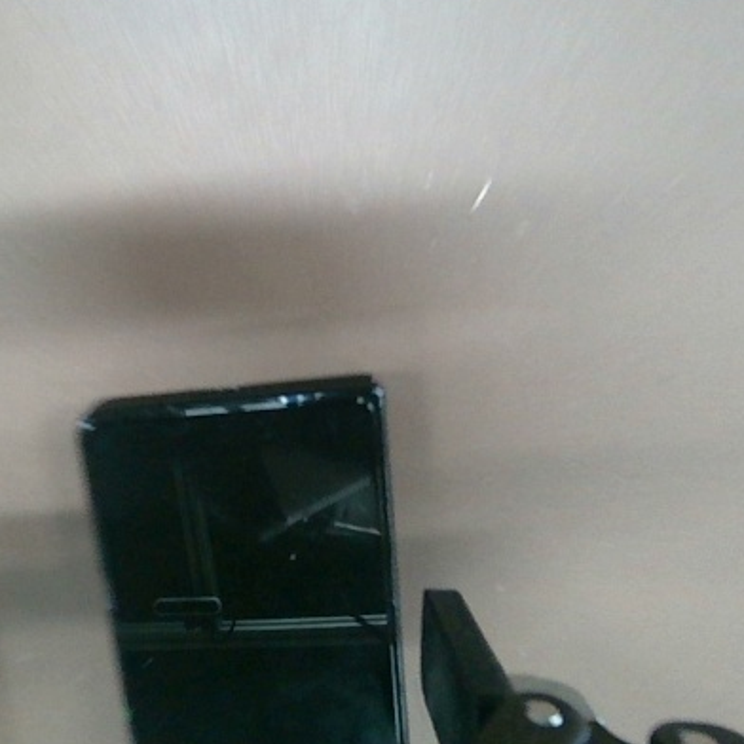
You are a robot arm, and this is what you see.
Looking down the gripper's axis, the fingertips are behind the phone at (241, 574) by 1 cm.
